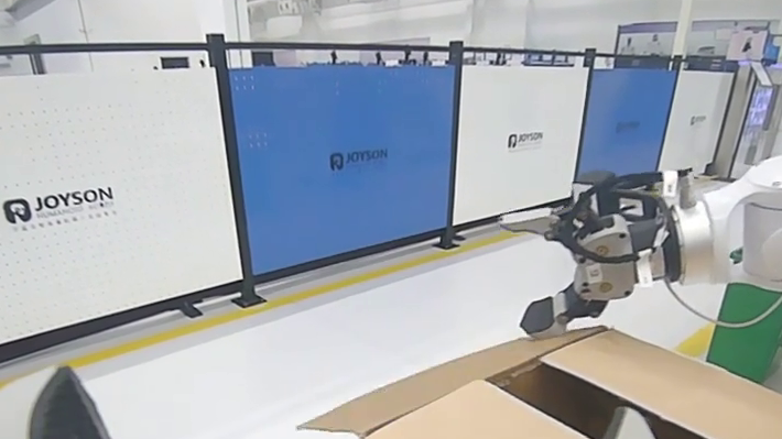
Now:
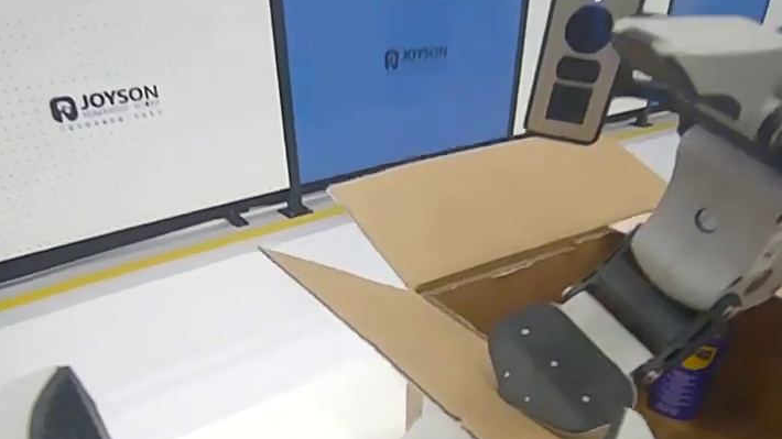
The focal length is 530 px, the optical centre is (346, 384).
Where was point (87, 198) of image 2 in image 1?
[39, 294]
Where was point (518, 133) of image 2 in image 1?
[456, 224]
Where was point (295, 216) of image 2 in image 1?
[249, 305]
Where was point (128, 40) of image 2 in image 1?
[83, 146]
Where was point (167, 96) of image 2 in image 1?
[122, 197]
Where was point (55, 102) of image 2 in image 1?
[9, 204]
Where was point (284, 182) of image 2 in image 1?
[237, 274]
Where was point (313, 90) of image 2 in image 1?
[263, 190]
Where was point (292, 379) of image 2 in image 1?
out of view
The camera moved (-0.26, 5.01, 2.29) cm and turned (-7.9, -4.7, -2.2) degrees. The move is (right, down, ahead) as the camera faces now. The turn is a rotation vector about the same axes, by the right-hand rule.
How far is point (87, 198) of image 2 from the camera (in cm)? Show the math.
In image 1: (39, 294)
Lens distortion: too large to triangulate
Depth by eye ≈ 211.6 cm
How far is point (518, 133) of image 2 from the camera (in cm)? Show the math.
In image 1: (456, 224)
Lens distortion: small
Corrected for the turn = (456, 224) rotated by (7.9, 4.7, 2.2) degrees = (518, 141)
Parallax in y = 141 − 133 = 8 px, too small to triangulate
Depth by eye ≈ 314.6 cm
